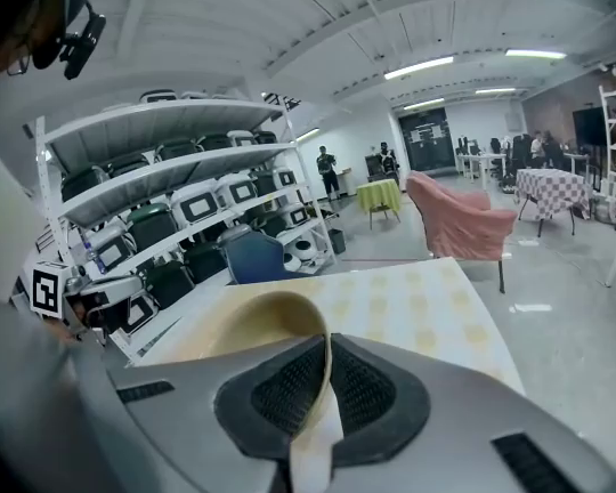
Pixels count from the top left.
between the tablecloth at (x=418, y=301) and the held bowl at (x=251, y=318) which is further from camera Answer: The tablecloth is deeper.
How far away does the surface at (x=475, y=341) sit from the point where this was shot? Answer: That's 14.6 cm.
How far is the surface at (x=325, y=252) from me, looking through this camera? Answer: About 204.7 cm.
How far into the scene is the surface at (x=416, y=98), counting from the camera? Answer: 346.0 cm.
Which one is deeper in the image, the surface at (x=195, y=287) or the surface at (x=283, y=353)? Answer: The surface at (x=195, y=287) lies farther out.
From this vantage point, how far off is the surface at (x=465, y=287)? Answer: The camera is 22.6 cm from the surface at (x=465, y=287).
What's the length of the vector from the held bowl at (x=251, y=318) to the tablecloth at (x=418, y=301)? Answer: Looks like 26.6 cm.
What's the range from the camera to the surface at (x=268, y=186)? Answer: Roughly 158.6 cm.
